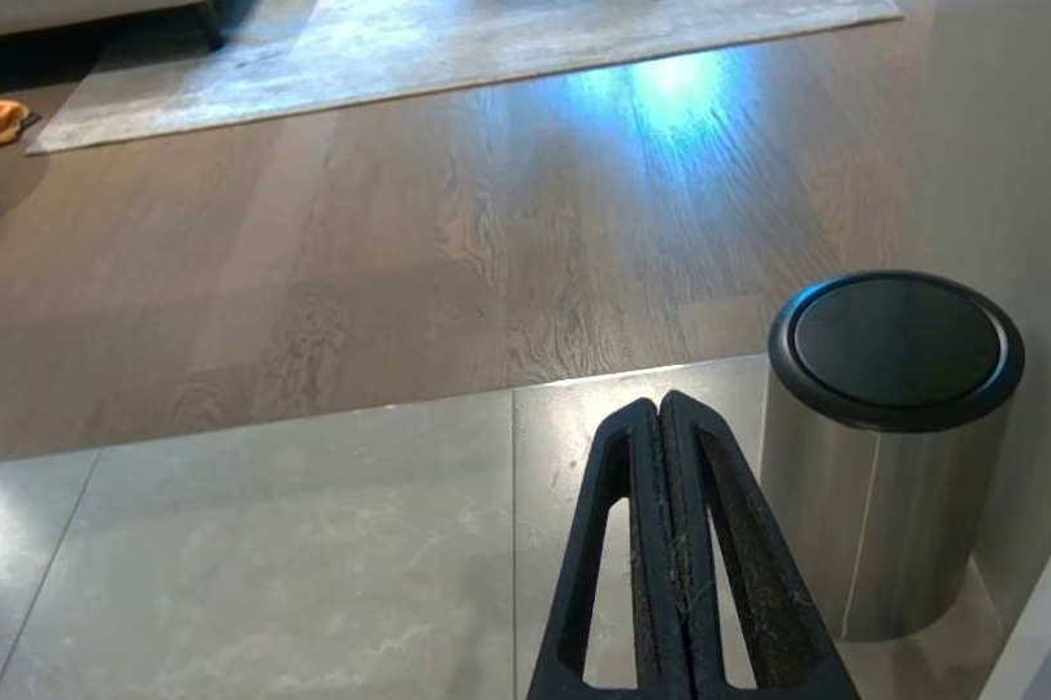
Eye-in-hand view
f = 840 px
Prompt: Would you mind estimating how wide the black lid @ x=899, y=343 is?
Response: Roughly 7.9 inches.

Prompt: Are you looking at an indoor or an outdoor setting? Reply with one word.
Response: Indoor

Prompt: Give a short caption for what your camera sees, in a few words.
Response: Closed gripper beside a metal trash can

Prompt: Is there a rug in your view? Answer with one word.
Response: Yes

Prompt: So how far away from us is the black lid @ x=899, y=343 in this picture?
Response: That's 27.5 inches.

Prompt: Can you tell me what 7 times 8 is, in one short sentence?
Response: Seven times eight is 56.

